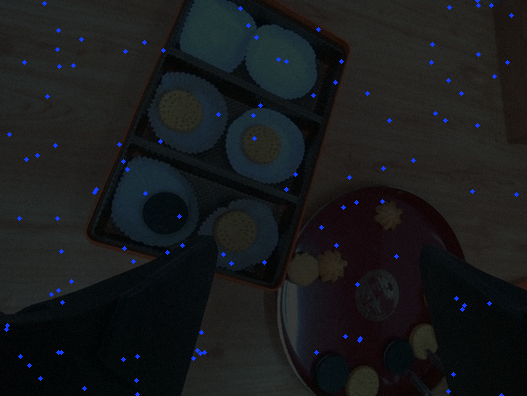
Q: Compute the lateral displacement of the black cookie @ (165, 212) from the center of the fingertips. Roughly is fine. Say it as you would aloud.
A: left by seventeen centimetres
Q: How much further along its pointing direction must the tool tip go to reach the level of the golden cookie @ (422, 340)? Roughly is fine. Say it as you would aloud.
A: nine centimetres
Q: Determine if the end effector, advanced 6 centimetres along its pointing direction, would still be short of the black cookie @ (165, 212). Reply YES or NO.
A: YES
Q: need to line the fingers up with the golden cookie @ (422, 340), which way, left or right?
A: right
